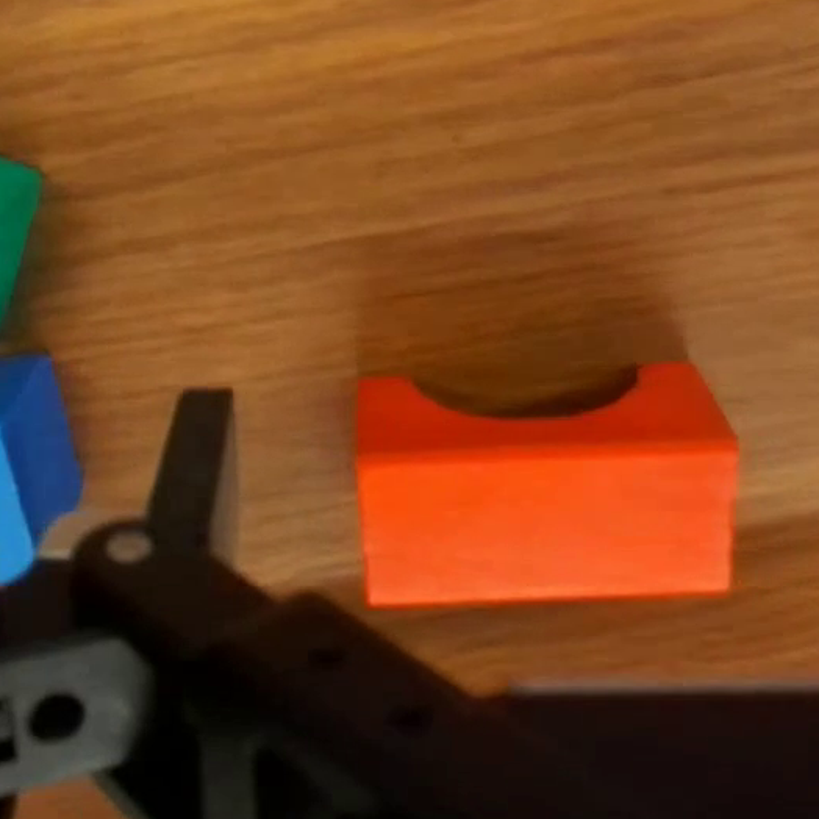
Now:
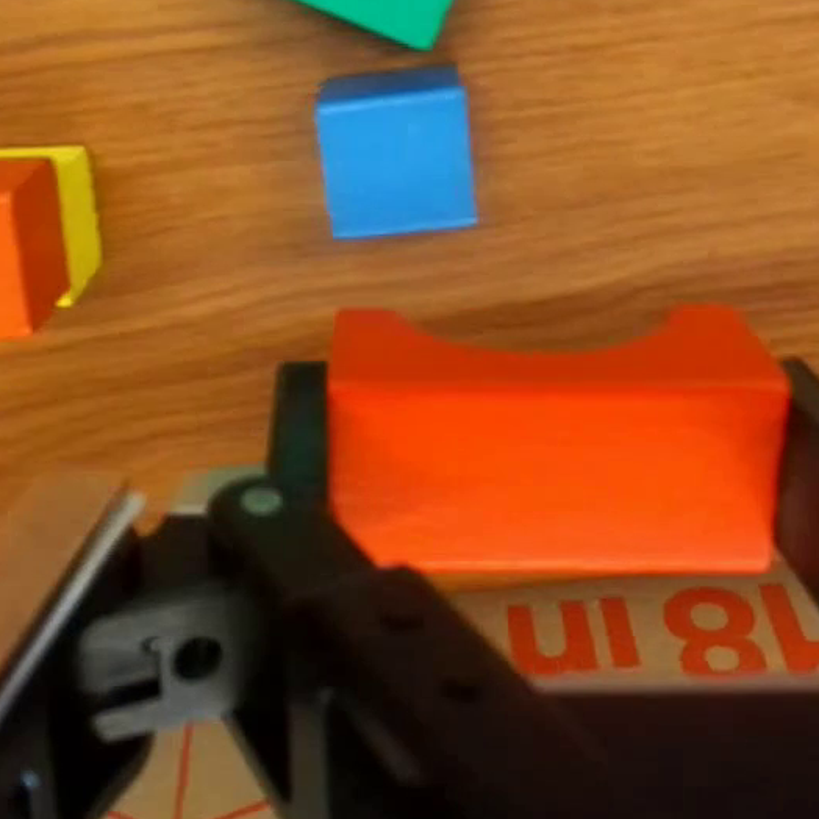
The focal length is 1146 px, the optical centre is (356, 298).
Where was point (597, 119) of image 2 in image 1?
hidden
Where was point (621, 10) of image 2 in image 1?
[239, 285]
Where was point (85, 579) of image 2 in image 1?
on the gripper
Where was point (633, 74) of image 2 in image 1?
[266, 356]
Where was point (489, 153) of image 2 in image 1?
[107, 448]
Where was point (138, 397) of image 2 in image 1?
out of view
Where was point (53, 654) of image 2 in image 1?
on the gripper
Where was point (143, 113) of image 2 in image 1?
out of view
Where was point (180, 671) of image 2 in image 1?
on the gripper
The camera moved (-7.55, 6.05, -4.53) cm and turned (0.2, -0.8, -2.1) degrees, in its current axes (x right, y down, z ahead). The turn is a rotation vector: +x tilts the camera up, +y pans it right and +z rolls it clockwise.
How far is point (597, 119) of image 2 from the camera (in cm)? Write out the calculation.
Match in image 1: hidden, so can't triangulate
Depth by eye ≈ 25.9 cm
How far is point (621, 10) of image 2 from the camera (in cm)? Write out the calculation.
Match in image 1: (239, 285)
Lens distortion: small
Without the rotation = (239, 285) rotated by (-0.2, 0.8, 2.1) degrees = (256, 285)
Shift in x = 256 − 621 = -365 px
Pixels from centre = 256 − 356 = -100 px
Depth = (focal length × move right − pixels from centre × move ahead) ÷ shift = (1146 × (-7.55) − (-100) × (-4.53)) ÷ (-365) = (-8652.3 − 453) ÷ (-365) = -9105.3 ÷ (-365) = 24.9 cm
